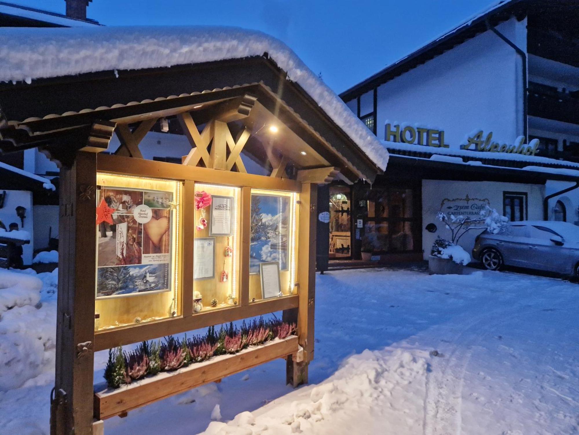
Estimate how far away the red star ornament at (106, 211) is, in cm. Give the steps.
Endpoints: (102, 198), (102, 222)
Actual span: about 19.6 cm
Apparent span = 222 - 198 = 24 px
Focal length: about 360 px
Depth = focal length * actual span / apparent span = 360 * 19.6 / 24 = 294.0 cm
